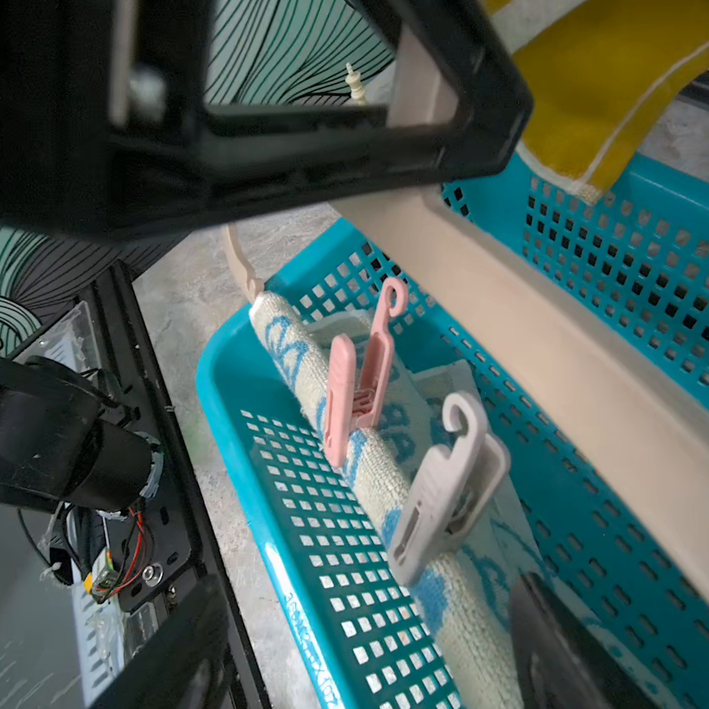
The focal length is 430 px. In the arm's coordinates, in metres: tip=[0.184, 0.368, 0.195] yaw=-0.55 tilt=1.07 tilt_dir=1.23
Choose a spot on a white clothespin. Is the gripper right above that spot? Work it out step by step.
White clothespin: at (461, 474)
Where the gripper would land: (478, 630)
Gap right in the image ≈ 0.023 m (measured in the arm's xy plane; from this camera angle, the point appears left of the landing spot)
Gap up in the image ≈ 0.027 m
Image right, in the arm's axes = (cos(yaw), sin(yaw)) = (cos(-0.55), sin(-0.55)) = (0.853, -0.523)
Image up, in the arm's axes = (-sin(yaw), cos(yaw)) = (0.523, 0.853)
Move = gap right × image right + gap up × image up = 0.023 × (0.853, -0.523) + 0.027 × (0.523, 0.853) = (0.034, 0.011) m
New position = tip + move = (0.184, 0.368) + (0.034, 0.011) = (0.218, 0.379) m
Distance to move = √(0.034² + 0.011²) = 0.036 m
Lined up (within 0.02 m)? 0.036 ≥ 0.02, so no
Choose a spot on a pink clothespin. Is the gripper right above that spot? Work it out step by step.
Pink clothespin: at (356, 400)
Where the gripper would land: (478, 630)
Gap right in the image ≈ -0.014 m
Gap up in the image ≈ 0.063 m
Image right, in the arm's axes = (cos(yaw), sin(yaw)) = (cos(-0.55), sin(-0.55)) = (0.853, -0.523)
Image up, in the arm's axes = (-sin(yaw), cos(yaw)) = (0.523, 0.853)
Move = gap right × image right + gap up × image up = -0.014 × (0.853, -0.523) + 0.063 × (0.523, 0.853) = (0.021, 0.061) m
New position = tip + move = (0.184, 0.368) + (0.021, 0.061) = (0.205, 0.429) m
Distance to move = √(0.021² + 0.061²) = 0.065 m
Lined up (within 0.02 m)? 0.065 ≥ 0.02, so no
